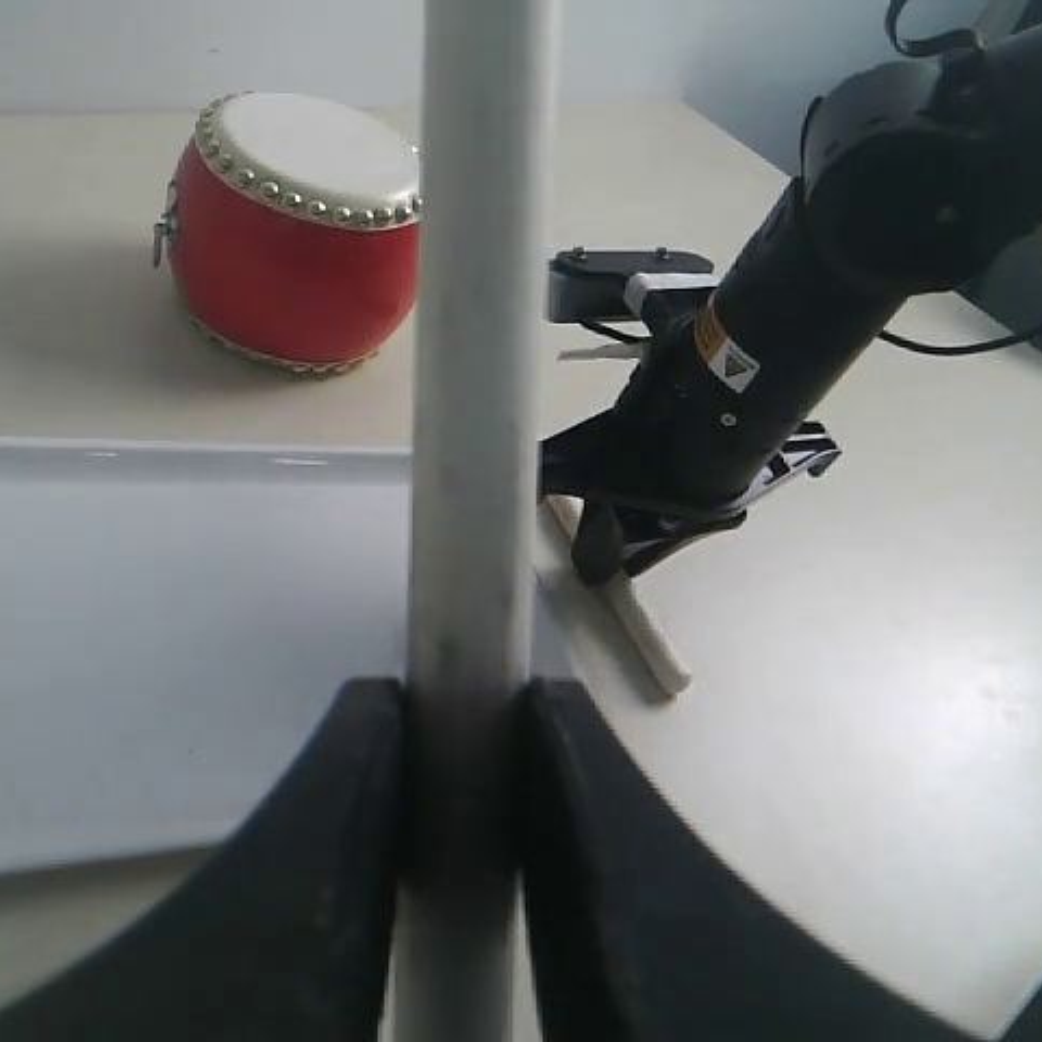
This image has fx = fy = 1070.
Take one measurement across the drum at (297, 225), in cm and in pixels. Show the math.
True size: about 14.6 cm
Edge pixels: (253, 358), (338, 104)
Size in pixels = sqrt((338 - 253)^2 + (358 - 104)^2) = 268 px
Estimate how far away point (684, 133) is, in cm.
101.4
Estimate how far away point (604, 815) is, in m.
0.087
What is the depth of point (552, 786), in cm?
9.3
